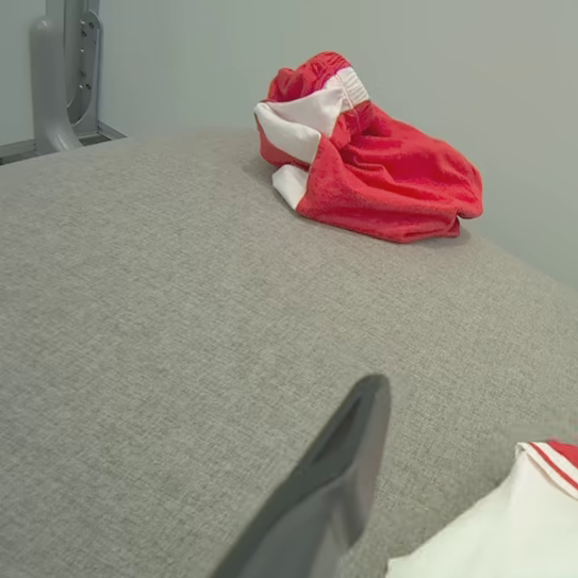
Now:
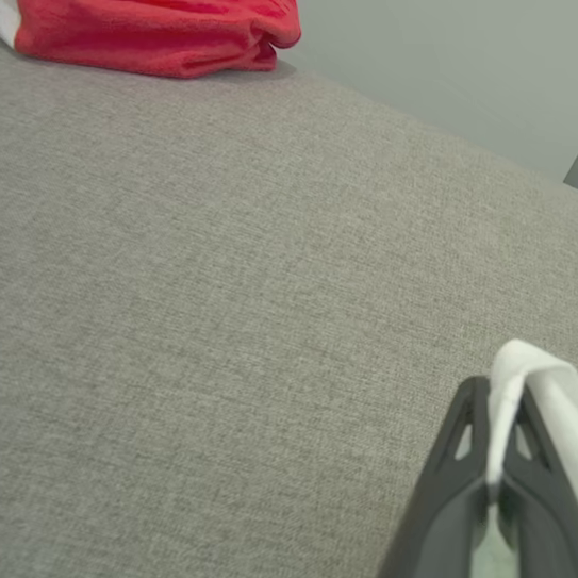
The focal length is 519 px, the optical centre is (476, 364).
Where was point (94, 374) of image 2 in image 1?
hidden
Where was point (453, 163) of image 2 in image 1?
out of view
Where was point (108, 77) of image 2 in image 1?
[352, 237]
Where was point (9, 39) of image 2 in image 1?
[292, 203]
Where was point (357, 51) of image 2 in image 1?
[501, 205]
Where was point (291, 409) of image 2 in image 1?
hidden
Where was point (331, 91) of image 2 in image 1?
[497, 256]
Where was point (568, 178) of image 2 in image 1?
out of view
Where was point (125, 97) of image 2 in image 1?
[364, 256]
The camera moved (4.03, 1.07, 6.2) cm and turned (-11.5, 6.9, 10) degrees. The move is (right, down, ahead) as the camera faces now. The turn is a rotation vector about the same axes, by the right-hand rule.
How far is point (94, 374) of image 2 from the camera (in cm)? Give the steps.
Same point in image 1: hidden, so can't triangulate
Depth by eye ~ 14.8 cm
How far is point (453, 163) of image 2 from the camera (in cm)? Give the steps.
Same point in image 1: out of view, so can't triangulate
Depth by eye ~ 33.0 cm
